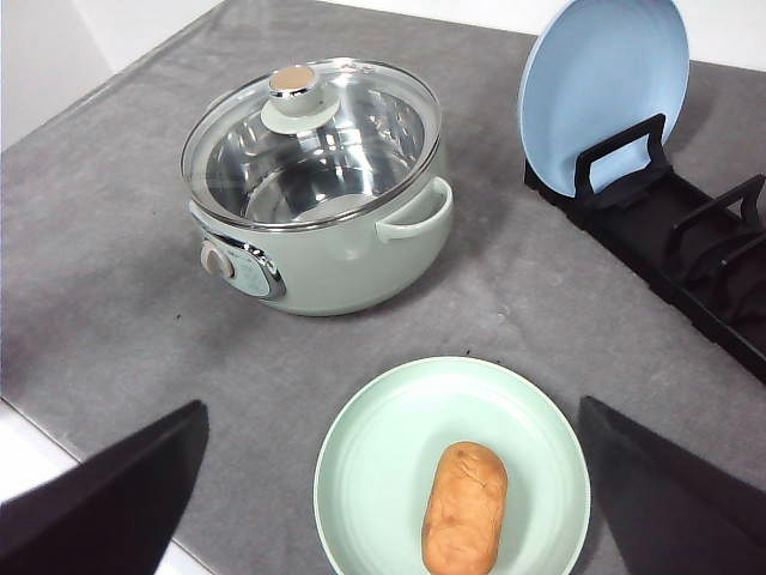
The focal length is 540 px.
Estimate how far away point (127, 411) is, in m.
0.497
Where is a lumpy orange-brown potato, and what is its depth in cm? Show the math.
Pixel: (466, 507)
Edge pixels: (428, 504), (502, 515)
Apparent span = √((502 - 428)² + (515 - 504)²) = 75 px
True span ≈ 5.0 cm
Distance from the camera = focal length × true span / apparent span = 540 × 5.0 / 75 = 36.0 cm
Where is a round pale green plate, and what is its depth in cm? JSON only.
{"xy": [372, 455], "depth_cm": 43.3}
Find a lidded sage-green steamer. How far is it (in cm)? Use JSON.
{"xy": [314, 193], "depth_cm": 58.2}
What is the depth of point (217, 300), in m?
0.565
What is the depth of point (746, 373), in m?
0.441
